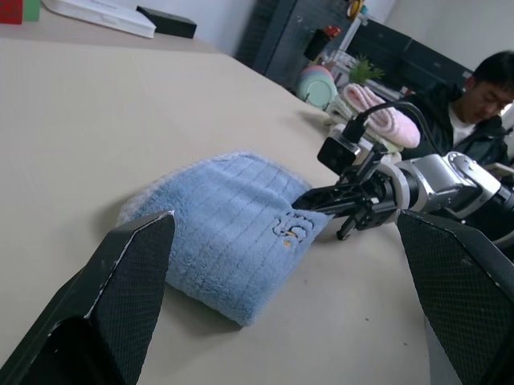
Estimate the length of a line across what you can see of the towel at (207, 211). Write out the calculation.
Physical size ≈ 12.4 cm
Edges: (160, 178), (292, 272)
Apparent size = √((292 - 160)² + (272 - 178)²) = 162 px
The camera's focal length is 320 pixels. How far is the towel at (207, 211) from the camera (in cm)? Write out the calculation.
Depth = focal length · physical size / apparent size = 320 · 12.4 / 162 = 24.5 cm
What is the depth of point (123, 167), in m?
0.29
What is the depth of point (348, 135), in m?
0.37
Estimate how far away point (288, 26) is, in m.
1.20
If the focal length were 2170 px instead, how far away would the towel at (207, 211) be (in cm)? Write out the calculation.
Depth = focal length · physical size / apparent size = 2170 · 12.4 / 162 = 166.1 cm
